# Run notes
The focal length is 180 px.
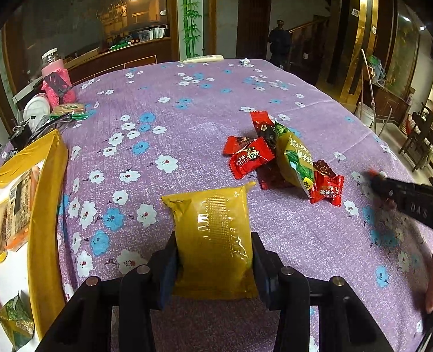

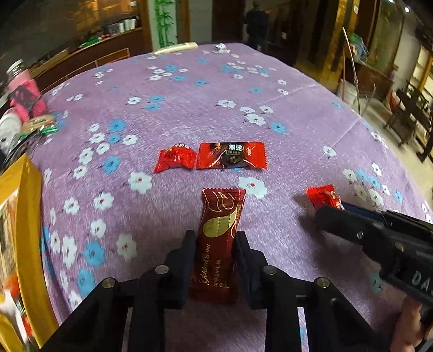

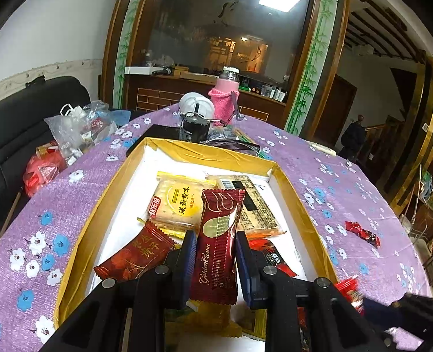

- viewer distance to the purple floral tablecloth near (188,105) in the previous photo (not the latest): 23.5 cm.
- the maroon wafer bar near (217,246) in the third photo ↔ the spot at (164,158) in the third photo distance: 20.4 cm.
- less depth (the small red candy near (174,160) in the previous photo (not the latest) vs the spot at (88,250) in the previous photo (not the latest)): The spot at (88,250) in the previous photo (not the latest).
